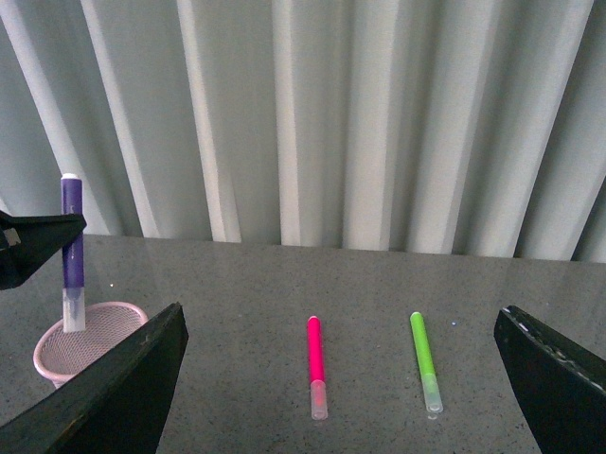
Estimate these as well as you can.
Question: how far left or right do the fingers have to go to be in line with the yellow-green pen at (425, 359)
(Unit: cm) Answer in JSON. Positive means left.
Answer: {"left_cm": -12.5}

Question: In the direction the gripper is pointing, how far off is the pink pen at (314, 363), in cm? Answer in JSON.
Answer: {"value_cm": 20.8}

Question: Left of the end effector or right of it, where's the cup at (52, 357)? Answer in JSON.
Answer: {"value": "left"}

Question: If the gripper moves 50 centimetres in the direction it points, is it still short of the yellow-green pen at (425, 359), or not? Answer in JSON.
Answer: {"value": false}

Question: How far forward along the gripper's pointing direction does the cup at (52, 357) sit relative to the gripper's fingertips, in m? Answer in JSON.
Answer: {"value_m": 0.147}

